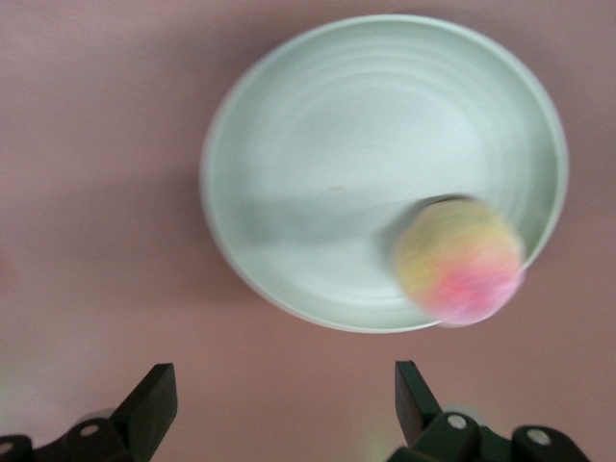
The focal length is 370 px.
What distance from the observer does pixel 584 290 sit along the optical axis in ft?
0.930

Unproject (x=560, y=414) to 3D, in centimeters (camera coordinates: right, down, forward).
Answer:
(24.8, 18.0, 36.5)

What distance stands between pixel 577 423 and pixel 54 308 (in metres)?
0.544

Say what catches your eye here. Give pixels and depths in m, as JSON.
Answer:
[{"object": "peach", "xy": [461, 259], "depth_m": 0.210}]

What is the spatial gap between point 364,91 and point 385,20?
0.145 ft

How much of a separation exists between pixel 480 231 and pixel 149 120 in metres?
0.227

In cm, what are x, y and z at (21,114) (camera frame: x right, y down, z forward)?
(-20.9, -8.6, 26.8)

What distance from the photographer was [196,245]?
31.2 cm

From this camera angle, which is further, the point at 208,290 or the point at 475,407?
the point at 475,407

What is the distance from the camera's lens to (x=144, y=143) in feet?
0.877

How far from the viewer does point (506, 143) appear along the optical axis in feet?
0.739

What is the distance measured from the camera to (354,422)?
421mm

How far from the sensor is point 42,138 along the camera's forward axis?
276 mm

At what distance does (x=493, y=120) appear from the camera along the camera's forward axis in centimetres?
22.0

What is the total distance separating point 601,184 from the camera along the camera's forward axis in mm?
238

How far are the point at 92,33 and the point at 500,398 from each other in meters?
0.455

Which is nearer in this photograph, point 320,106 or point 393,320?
point 320,106
